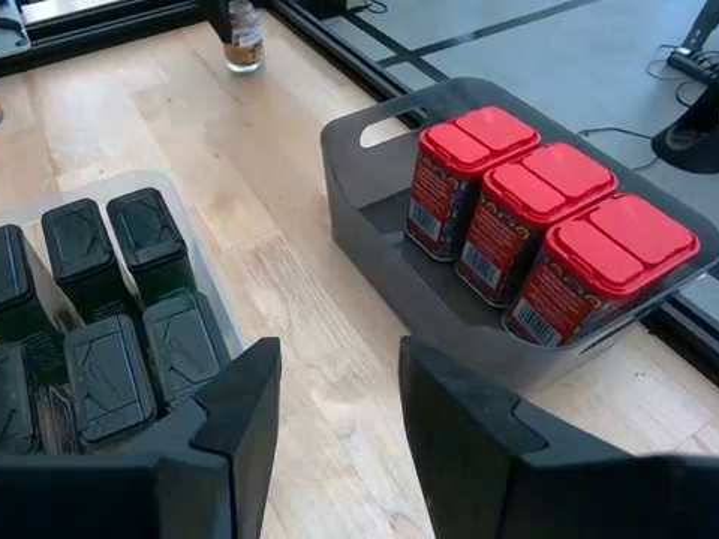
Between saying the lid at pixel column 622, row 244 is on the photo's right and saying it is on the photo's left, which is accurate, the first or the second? the first
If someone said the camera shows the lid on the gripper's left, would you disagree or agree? disagree
